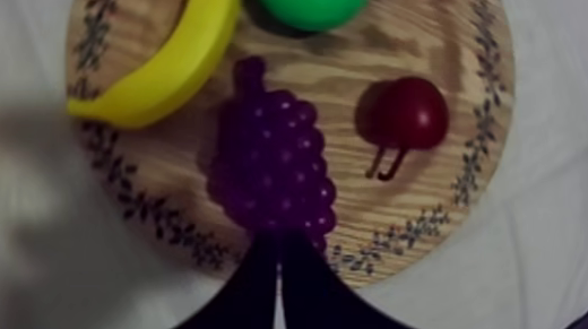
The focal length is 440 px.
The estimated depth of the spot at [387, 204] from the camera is 304 mm.
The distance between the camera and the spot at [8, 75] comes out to 255 mm.
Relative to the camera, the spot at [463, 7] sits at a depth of 300 mm.
